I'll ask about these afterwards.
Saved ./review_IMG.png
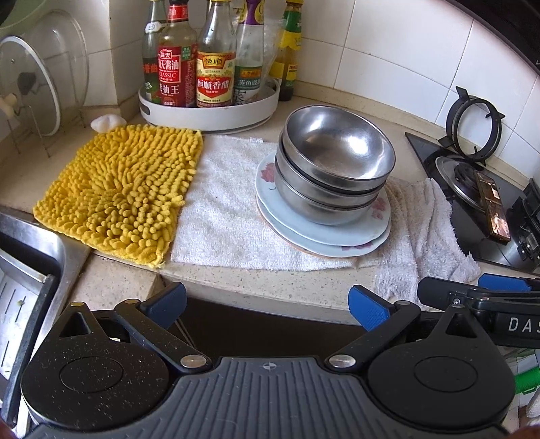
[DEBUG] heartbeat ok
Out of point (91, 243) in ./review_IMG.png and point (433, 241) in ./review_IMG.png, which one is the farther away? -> Point (433, 241) in ./review_IMG.png.
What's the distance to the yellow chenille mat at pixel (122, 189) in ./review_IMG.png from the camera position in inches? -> Approx. 12.8 in.
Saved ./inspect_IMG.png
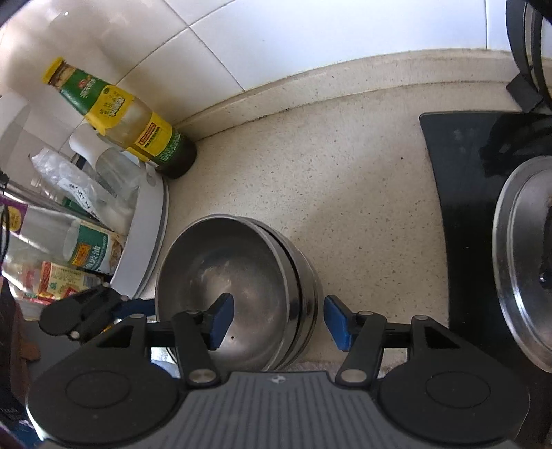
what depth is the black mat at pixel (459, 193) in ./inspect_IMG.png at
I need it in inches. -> Approx. 7.0 in.
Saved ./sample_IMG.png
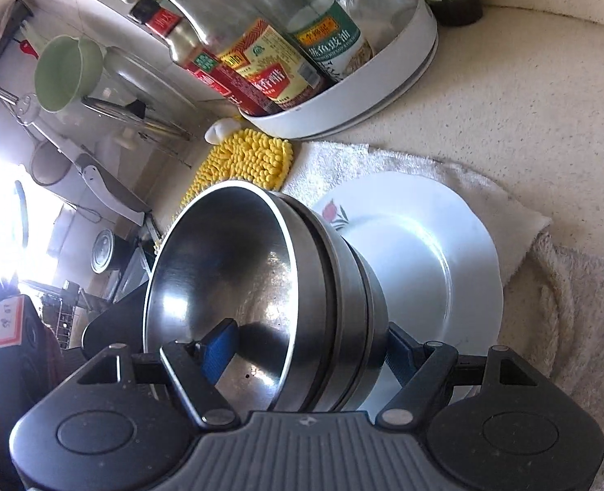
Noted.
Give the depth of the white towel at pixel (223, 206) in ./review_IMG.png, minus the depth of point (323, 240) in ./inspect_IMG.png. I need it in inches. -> 4.2 in.
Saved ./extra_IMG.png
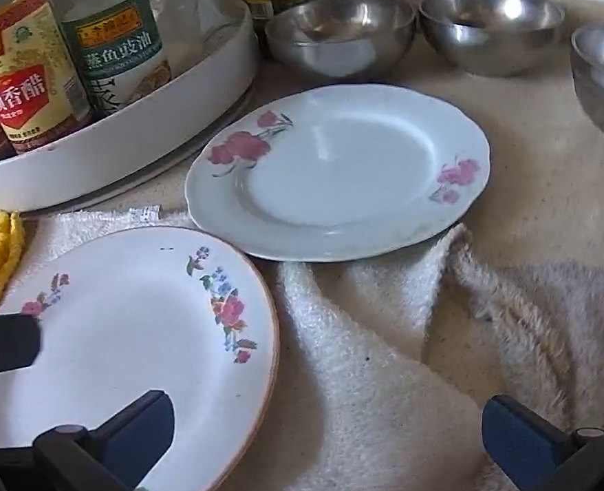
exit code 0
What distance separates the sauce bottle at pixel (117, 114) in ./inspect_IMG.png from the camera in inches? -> Approx. 9.8 in.
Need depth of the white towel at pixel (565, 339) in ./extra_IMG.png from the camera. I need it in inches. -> Approx. 7.3 in.
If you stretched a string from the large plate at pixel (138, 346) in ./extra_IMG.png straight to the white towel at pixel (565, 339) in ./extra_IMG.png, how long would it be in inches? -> Approx. 7.2 in.
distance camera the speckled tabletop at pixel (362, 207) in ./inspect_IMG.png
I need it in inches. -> Approx. 8.7 in.
